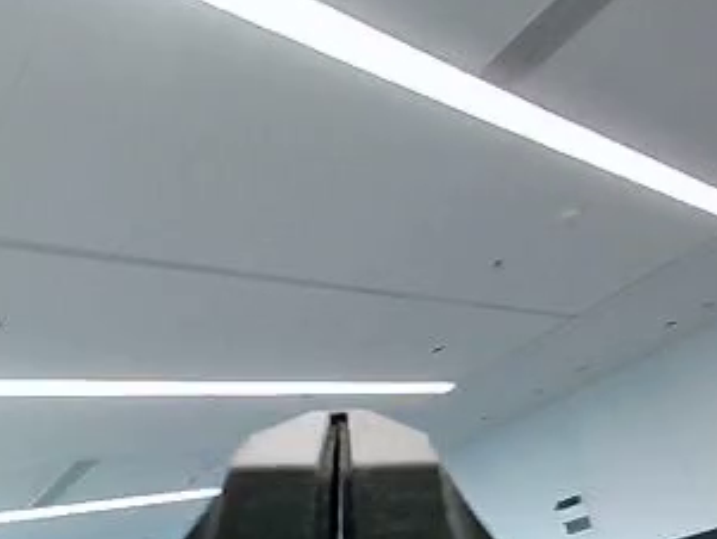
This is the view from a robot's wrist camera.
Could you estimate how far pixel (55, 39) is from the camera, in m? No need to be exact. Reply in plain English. The camera is separated from pixel (55, 39) by 1.76 m.
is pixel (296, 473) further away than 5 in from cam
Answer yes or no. No
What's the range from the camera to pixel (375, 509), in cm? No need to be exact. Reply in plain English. The depth of pixel (375, 509) is 7 cm.
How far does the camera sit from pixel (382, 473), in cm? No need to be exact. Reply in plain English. Pixel (382, 473) has a depth from the camera of 7 cm.
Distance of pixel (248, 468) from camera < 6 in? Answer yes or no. Yes
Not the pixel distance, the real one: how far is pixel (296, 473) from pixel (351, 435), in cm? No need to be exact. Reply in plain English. Going straight from pixel (296, 473) to pixel (351, 435) covers 1 cm.
